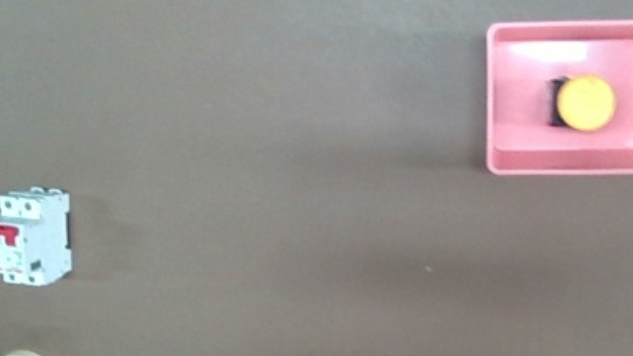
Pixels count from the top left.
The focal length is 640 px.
Does the yellow button have a width larger than 30 millimeters? Yes.
Which has the larger depth value, the yellow button or the white circuit breaker? The white circuit breaker.
